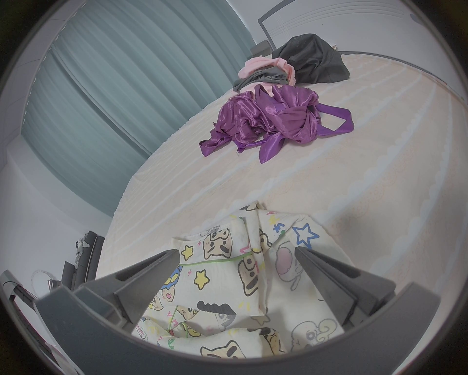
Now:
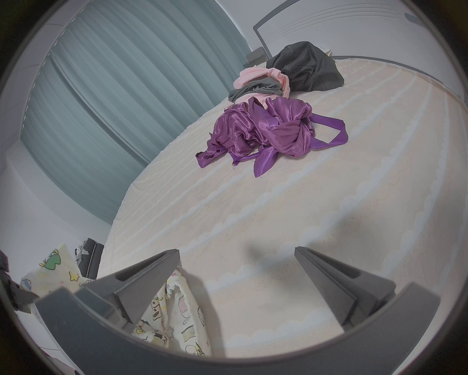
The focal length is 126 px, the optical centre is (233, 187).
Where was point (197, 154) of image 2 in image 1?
[200, 143]
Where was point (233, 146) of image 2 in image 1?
[238, 133]
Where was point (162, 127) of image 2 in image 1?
[165, 119]
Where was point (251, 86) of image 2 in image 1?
[256, 75]
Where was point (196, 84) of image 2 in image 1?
[199, 76]
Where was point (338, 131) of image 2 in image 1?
[344, 120]
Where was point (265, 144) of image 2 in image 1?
[271, 131]
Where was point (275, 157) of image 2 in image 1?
[281, 144]
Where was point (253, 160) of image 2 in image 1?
[258, 147]
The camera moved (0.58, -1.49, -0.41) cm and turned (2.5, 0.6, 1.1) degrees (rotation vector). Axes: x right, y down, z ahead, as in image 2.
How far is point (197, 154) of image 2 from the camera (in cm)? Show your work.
Same point in image 1: (200, 143)
Lens distortion: small
With the camera's turn undone = (200, 143) rotated by (-2.5, -0.6, -1.1) degrees = (198, 150)
Parallax in y = 150 - 154 = -4 px, too small to triangulate
Depth ~ 33.6 cm
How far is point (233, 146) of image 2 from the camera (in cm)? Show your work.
Same point in image 1: (238, 133)
Lens distortion: small
With the camera's turn undone = (238, 133) rotated by (-2.5, -0.6, -1.1) degrees = (236, 139)
Parallax in y = 139 - 146 = -7 px, too small to triangulate
Depth ~ 27.3 cm
